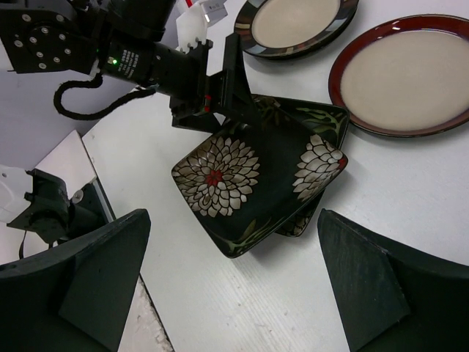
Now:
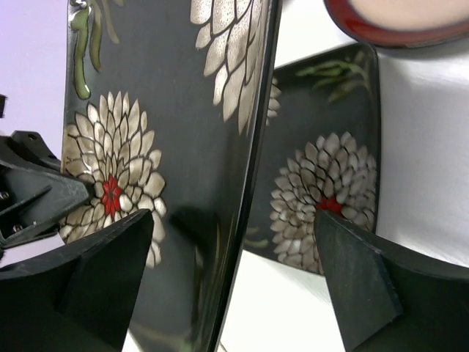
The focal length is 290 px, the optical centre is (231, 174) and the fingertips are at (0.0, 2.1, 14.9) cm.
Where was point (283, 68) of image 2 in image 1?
[289, 100]
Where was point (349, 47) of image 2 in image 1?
[336, 107]
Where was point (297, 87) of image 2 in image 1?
[294, 114]
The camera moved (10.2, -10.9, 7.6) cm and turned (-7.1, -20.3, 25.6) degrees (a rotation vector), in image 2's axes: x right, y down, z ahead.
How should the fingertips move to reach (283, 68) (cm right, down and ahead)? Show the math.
In image 1: (289, 100)
Lens distortion: small
Corrected for the turn = (289, 100) rotated by (7.1, 20.3, -25.6) degrees = (355, 2)
Shift in x = 355 - 283 = 72 px
Pixels from centre = 355 - 231 = 124 px
Depth = (focal length * move right - pixels from centre * move ahead) / shift = (290 * 10.2 - 124 * 7.6) / 72 = (2958 - 942.4) / 72 = 2015.6 / 72 = 28.0 cm
Right of the camera = (x - centre x) * depth / focal length = (283 - 231) * 28.0 / 290 = 5.0 cm
Down from the camera = (y - centre y) * depth / focal length = (68 - 174) * 28.0 / 290 = -10.2 cm
Offset = (right, down, depth) - fingertips = (5.0, -10.2, 28.0) - (0.0, 2.1, 14.9) = (5.0, -12.3, 13.1) cm
Would the fingertips close on that exact spot? no
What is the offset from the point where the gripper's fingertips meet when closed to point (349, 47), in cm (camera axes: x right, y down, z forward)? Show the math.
In image 1: (336, 107)
Lens distortion: small
Corrected for the turn = (336, 107) rotated by (7.1, 20.3, -25.6) degrees = (418, -26)
Shift in y = -26 - 47 = -73 px
Pixels from centre = -26 - 174 = -200 px
Depth = (focal length * move down - pixels from centre * move ahead) / shift = (290 * (-10.9) - (-200) * 7.6) / (-73) = (-3161 - (-1520)) / (-73) = -1641 / (-73) = 22.5 cm
Right of the camera ~ 9.3 cm
Down from the camera ~ -10.0 cm
Offset = (right, down, depth) - fingertips = (9.3, -10.0, 22.5) - (0.0, 2.1, 14.9) = (9.3, -12.1, 7.6) cm
Would the fingertips close on that exact spot? no
